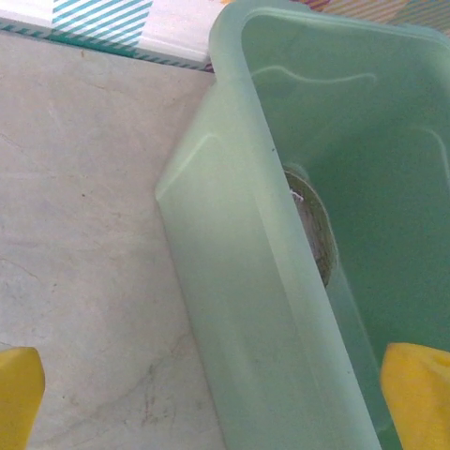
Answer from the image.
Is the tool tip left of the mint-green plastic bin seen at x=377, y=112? Yes
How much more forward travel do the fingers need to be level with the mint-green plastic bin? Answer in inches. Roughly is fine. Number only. 11
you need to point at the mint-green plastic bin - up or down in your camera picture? up
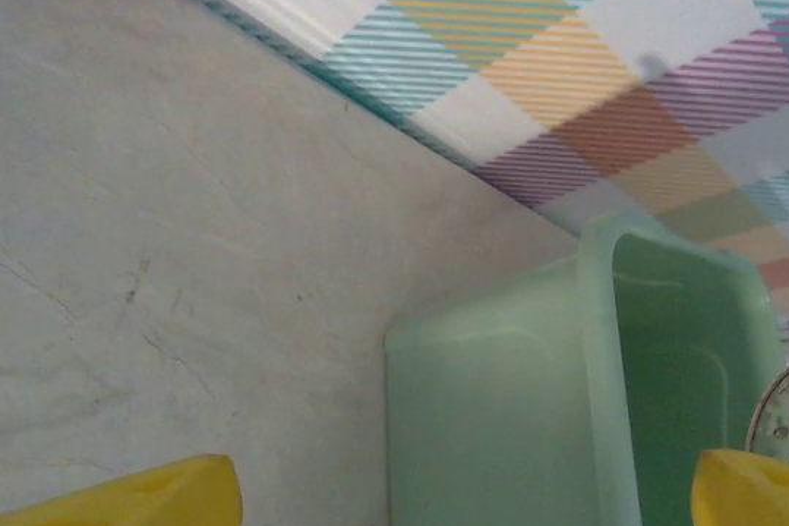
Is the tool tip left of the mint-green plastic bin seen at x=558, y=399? Yes
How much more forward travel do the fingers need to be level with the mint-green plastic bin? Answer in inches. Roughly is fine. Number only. 6
